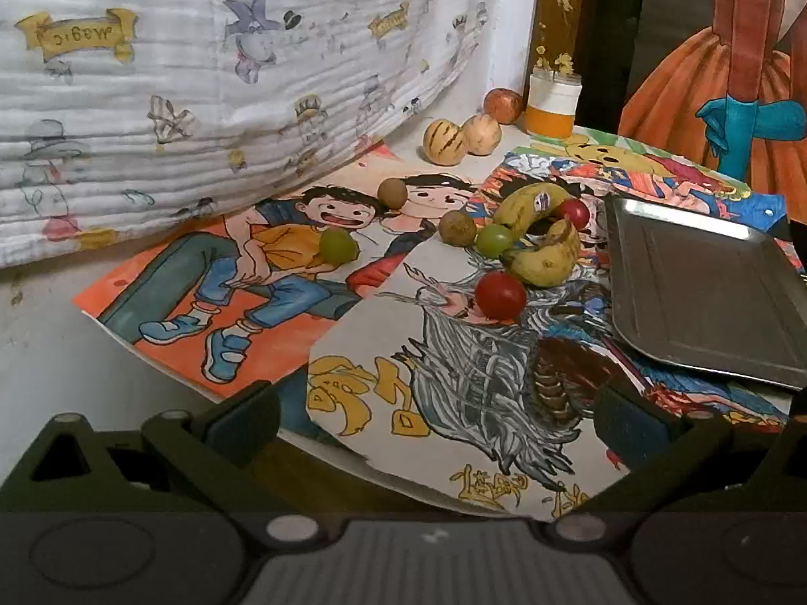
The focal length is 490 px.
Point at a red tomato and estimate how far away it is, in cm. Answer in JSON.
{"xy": [500, 296], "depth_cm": 29.2}
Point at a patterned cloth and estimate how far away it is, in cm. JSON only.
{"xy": [167, 6], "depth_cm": 21.9}
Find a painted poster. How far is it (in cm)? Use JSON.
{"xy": [764, 39], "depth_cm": 75.4}
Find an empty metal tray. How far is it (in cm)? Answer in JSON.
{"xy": [711, 291], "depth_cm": 36.6}
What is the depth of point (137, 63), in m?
0.218
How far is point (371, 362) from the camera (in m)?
0.241
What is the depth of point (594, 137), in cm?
77.0
